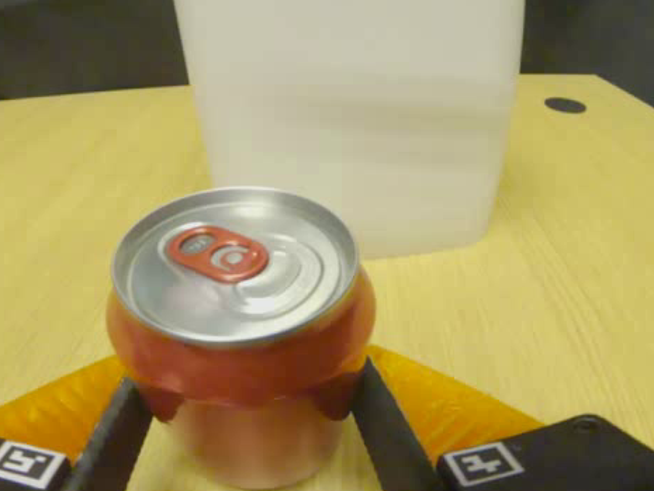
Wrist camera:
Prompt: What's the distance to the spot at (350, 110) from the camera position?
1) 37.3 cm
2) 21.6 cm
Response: 2

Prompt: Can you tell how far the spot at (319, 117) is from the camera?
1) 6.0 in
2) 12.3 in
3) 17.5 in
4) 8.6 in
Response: 4

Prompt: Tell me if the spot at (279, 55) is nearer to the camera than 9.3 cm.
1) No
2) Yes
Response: 1

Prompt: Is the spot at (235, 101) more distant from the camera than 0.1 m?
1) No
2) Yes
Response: 2

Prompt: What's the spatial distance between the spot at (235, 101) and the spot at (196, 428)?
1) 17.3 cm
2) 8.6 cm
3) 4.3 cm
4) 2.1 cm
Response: 1

